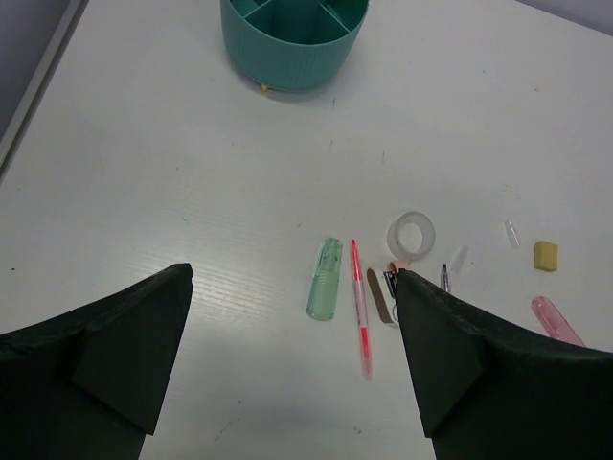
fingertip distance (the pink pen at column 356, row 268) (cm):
25.8
